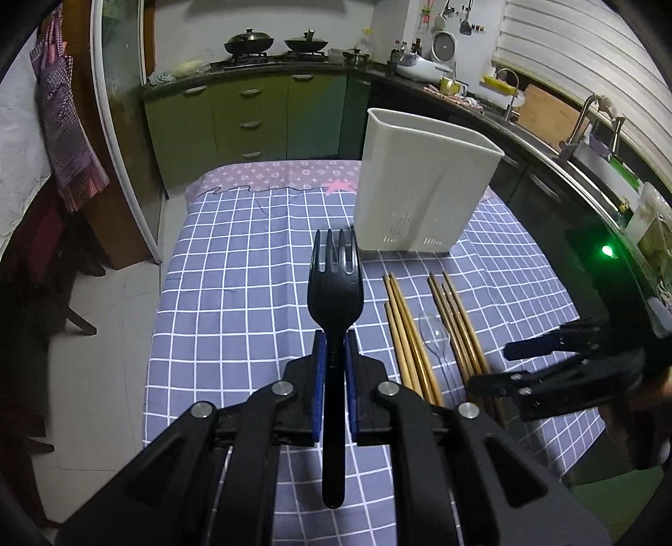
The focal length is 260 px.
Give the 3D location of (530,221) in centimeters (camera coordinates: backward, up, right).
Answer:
(-68.5, 18.7, 67.7)

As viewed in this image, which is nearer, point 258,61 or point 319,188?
point 319,188

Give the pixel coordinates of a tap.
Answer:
[579,121]

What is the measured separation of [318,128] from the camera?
62.18 inches

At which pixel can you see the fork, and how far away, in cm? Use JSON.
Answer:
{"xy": [335, 294], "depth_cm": 12.3}

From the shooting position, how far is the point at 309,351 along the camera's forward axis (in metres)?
0.23

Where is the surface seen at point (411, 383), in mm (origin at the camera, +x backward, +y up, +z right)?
(-212, -97, 71)

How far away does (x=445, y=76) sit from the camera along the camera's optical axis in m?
1.10

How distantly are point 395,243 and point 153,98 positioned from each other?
1.55 meters

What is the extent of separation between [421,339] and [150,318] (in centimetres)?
116.7

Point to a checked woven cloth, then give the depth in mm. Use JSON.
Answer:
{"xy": [235, 269], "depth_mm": 277}

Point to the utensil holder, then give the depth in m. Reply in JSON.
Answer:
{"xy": [424, 185], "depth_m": 0.237}

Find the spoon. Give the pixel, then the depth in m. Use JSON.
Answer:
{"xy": [435, 334], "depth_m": 0.249}

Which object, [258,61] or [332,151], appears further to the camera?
[332,151]

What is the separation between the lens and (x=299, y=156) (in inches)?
67.20

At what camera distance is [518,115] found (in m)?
0.87

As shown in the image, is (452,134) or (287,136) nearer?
(452,134)

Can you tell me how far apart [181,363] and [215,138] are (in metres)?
1.57

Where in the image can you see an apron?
[63,139]

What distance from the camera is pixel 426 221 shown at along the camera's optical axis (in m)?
0.28

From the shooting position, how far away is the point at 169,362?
19.9cm

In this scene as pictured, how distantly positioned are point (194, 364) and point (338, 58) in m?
2.11

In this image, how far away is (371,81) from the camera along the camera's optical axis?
45.34 inches
